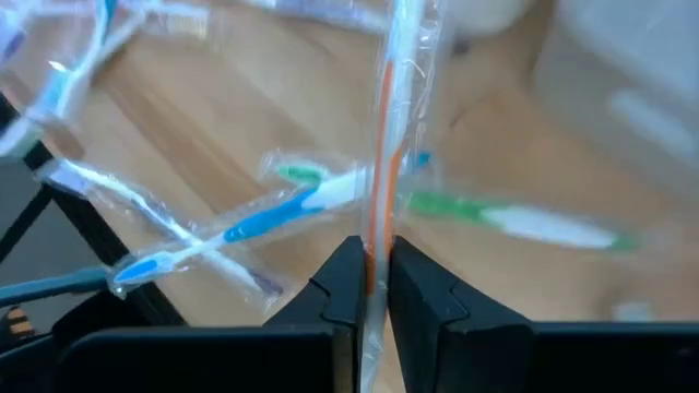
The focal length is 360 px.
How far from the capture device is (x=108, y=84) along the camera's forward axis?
0.255 m

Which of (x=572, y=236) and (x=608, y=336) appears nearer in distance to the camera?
(x=608, y=336)

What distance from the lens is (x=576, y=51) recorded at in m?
0.181

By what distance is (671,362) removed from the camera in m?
0.036

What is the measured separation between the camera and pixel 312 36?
0.218 m

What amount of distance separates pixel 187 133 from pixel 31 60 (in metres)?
0.144

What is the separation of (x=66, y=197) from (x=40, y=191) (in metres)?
0.023

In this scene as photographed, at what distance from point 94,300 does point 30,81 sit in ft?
0.571

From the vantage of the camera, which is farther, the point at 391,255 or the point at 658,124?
the point at 658,124

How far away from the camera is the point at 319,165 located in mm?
204

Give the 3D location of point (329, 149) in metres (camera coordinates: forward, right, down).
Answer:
(0.210, -0.010, -0.027)

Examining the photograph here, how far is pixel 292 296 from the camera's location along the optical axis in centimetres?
20.7

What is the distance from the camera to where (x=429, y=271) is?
3.19 inches

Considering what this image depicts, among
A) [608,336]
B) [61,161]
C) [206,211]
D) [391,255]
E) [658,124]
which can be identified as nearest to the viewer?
[608,336]

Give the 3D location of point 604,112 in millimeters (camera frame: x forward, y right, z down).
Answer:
(176, 128, -41)

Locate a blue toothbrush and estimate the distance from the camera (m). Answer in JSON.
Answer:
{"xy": [246, 226], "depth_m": 0.198}

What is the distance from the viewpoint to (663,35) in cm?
17.3

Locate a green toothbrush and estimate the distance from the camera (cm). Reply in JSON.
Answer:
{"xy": [502, 214], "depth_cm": 18.2}

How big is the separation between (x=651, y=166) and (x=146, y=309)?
29.5 centimetres
